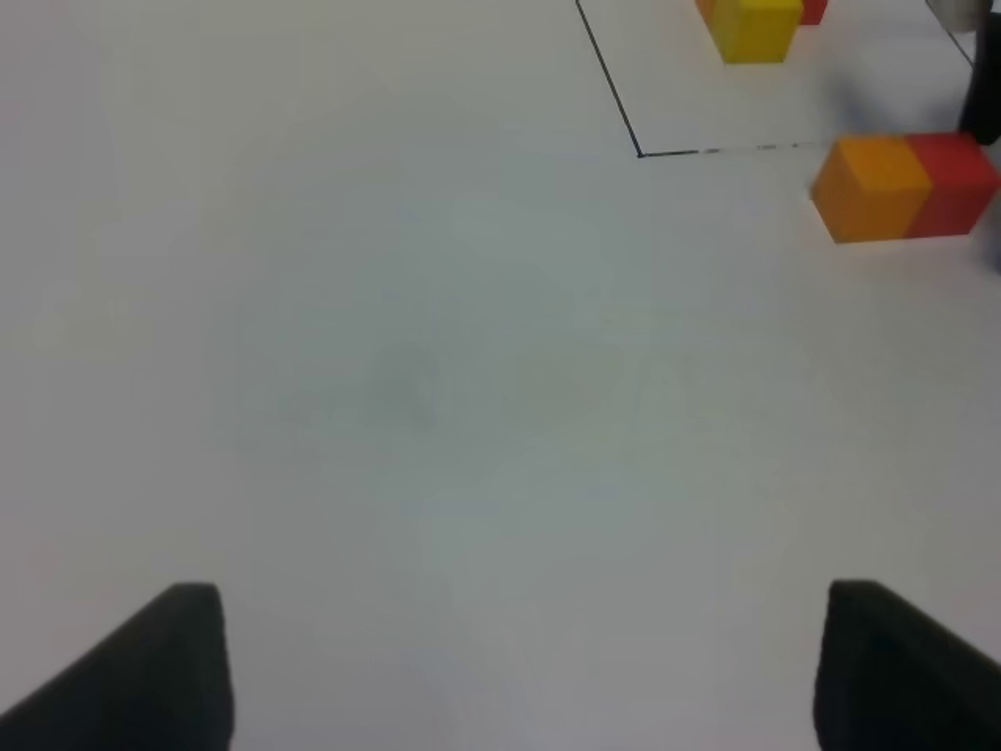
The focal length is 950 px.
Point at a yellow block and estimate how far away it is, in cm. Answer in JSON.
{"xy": [753, 30], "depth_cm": 58.7}
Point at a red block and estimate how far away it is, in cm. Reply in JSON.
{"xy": [964, 179], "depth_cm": 48.7}
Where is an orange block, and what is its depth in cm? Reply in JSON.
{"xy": [870, 191], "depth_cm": 48.3}
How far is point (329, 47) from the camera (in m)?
0.576
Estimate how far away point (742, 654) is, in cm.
36.4
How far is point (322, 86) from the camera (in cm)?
55.2
